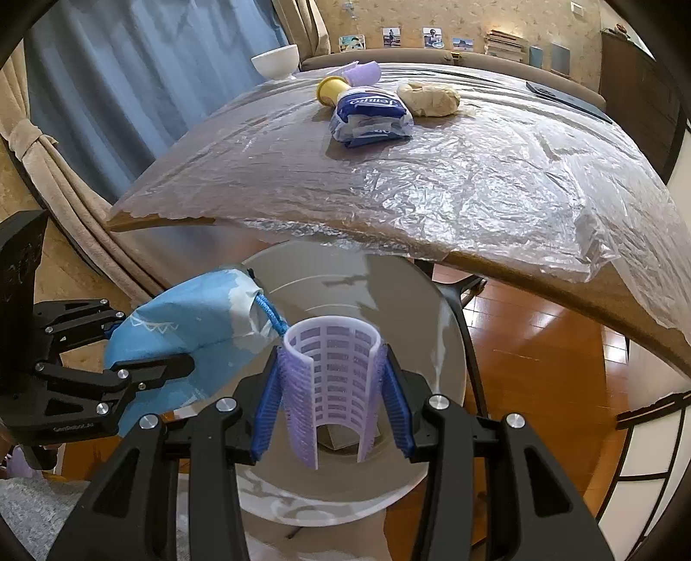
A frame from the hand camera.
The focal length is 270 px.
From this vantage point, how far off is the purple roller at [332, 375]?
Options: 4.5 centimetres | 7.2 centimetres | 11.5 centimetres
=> 11.5 centimetres
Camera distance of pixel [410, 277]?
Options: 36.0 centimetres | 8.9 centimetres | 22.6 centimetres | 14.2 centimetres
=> 22.6 centimetres
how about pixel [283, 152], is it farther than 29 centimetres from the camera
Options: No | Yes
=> No
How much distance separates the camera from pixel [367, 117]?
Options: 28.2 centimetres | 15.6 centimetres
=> 15.6 centimetres
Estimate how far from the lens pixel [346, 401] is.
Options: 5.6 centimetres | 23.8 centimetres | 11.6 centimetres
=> 11.6 centimetres
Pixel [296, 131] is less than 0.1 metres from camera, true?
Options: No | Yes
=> No
